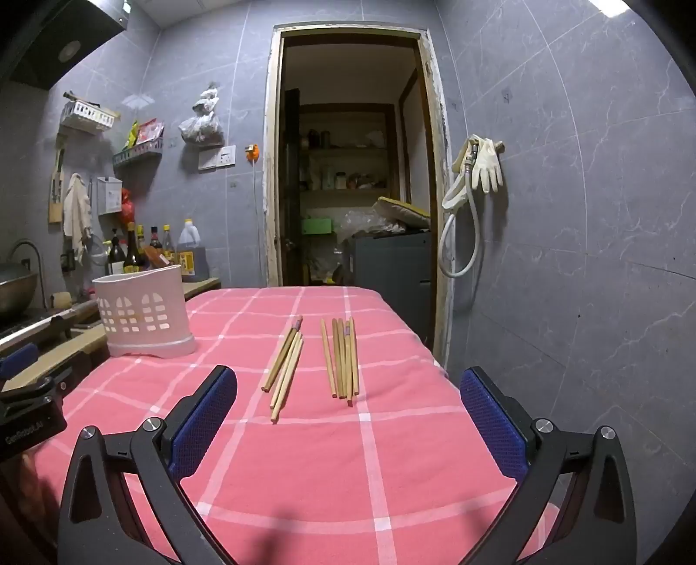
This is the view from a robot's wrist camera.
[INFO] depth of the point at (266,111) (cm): 90
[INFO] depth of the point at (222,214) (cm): 98
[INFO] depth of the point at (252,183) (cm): 96
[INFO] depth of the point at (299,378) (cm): 29
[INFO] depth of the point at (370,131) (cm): 210
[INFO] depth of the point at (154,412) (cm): 20
